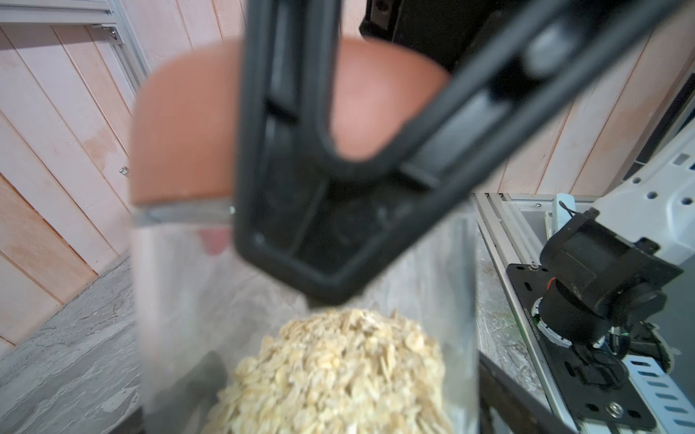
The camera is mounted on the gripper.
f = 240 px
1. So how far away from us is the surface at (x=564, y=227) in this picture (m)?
Around 0.267 metres.
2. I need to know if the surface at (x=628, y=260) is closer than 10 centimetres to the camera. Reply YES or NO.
NO
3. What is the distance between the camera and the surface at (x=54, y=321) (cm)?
37.7 centimetres.
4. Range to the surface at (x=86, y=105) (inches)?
About 17.4 inches.
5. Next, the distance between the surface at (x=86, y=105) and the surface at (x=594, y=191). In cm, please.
Approximately 104.2 centimetres.
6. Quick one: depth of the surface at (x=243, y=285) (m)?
I'd say 0.064 metres.
